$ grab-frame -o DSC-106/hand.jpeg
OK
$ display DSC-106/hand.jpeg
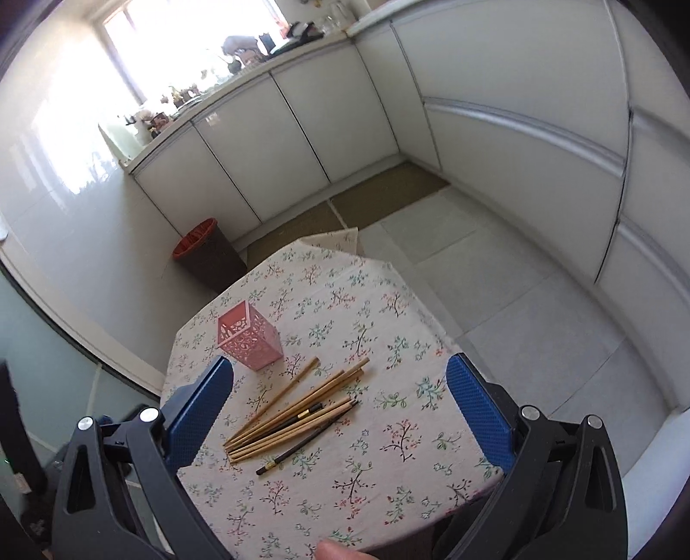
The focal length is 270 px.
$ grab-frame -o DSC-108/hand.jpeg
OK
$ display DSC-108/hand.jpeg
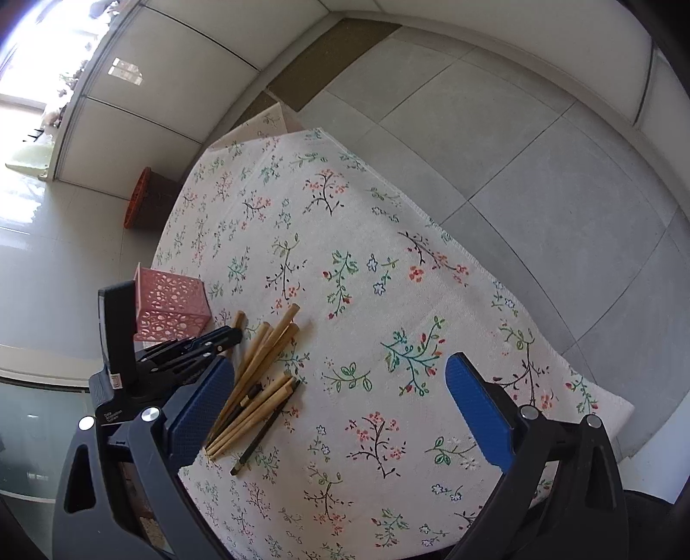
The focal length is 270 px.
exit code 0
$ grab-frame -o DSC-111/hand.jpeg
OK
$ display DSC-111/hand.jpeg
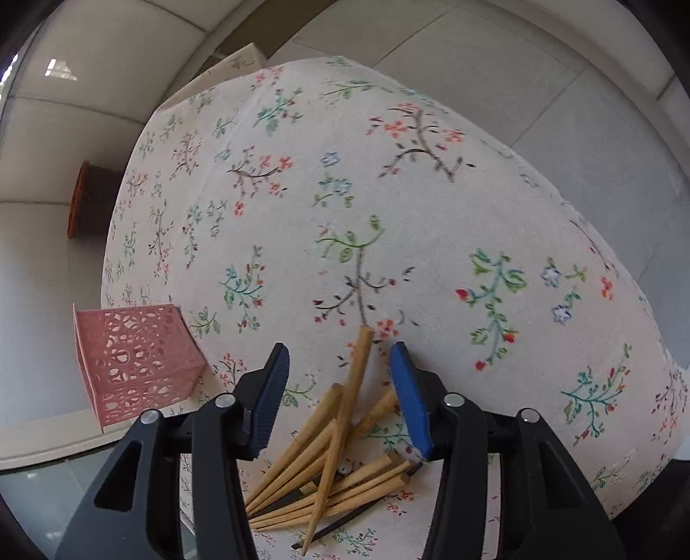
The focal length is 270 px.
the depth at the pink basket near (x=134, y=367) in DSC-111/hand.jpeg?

14 centimetres.

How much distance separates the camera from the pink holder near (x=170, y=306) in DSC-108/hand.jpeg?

27 centimetres.

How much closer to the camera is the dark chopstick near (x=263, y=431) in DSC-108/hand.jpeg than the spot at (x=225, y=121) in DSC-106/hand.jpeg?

70 centimetres.

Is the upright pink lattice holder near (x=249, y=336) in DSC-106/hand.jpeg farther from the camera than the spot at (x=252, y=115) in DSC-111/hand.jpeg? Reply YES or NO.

YES.

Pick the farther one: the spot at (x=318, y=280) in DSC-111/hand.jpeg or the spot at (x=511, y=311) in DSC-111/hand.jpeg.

The spot at (x=318, y=280) in DSC-111/hand.jpeg.

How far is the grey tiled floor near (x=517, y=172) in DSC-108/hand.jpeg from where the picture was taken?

36 centimetres.

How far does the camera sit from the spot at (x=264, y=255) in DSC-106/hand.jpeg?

126 centimetres.

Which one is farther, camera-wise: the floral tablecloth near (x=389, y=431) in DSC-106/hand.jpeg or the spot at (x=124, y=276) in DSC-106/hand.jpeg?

The spot at (x=124, y=276) in DSC-106/hand.jpeg.

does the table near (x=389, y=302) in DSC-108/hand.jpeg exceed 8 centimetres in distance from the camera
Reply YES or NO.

YES.

